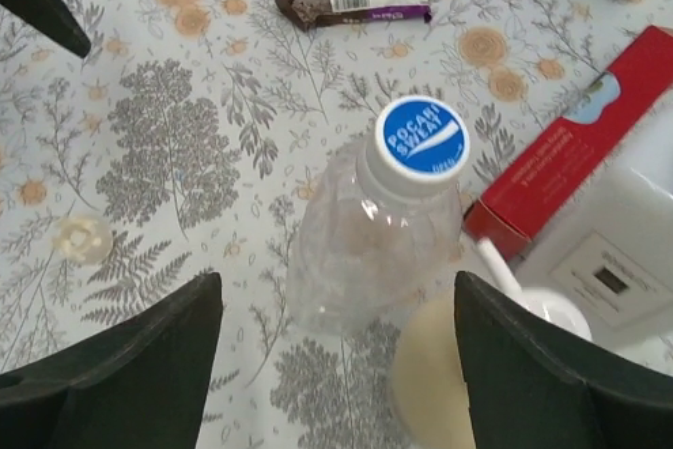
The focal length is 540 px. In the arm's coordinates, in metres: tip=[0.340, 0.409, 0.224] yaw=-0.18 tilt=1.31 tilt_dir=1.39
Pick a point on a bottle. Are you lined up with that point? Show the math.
Bottle: at (665, 245)
Spot straight below the gripper: (348, 384)
Offset right in the image ≈ 0.129 m
Offset up in the image ≈ 0.034 m
Image right, in the arm's axes = (cos(yaw), sin(yaw)) = (cos(-0.18), sin(-0.18)) = (0.984, -0.179)
Image up, in the arm's axes = (-sin(yaw), cos(yaw)) = (0.179, 0.984)
Move = offset right · image right + offset up · image up = 0.129 · (0.984, -0.179) + 0.034 · (0.179, 0.984) = (0.133, 0.010) m
Target = tip + move = (0.340, 0.409) + (0.133, 0.010) = (0.473, 0.419) m
Distance to move = √(0.133² + 0.010²) = 0.133 m
Lined up (within 0.02 m)? 0.133 ≥ 0.02, so no
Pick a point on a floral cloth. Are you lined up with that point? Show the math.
Floral cloth: at (203, 114)
Spot straight below the gripper: (348, 384)
Offset right in the image ≈ -0.111 m
Offset up in the image ≈ 0.200 m
Image right, in the arm's axes = (cos(yaw), sin(yaw)) = (cos(-0.18), sin(-0.18)) = (0.984, -0.179)
Image up, in the arm's axes = (-sin(yaw), cos(yaw)) = (0.179, 0.984)
Move = offset right · image right + offset up · image up = -0.111 · (0.984, -0.179) + 0.200 · (0.179, 0.984) = (-0.073, 0.217) m
Target = tip + move = (0.340, 0.409) + (-0.073, 0.217) = (0.267, 0.626) m
Distance to move = √((-0.073)² + 0.217²) = 0.229 m
Lined up (within 0.02 m)? 0.229 ≥ 0.02, so no
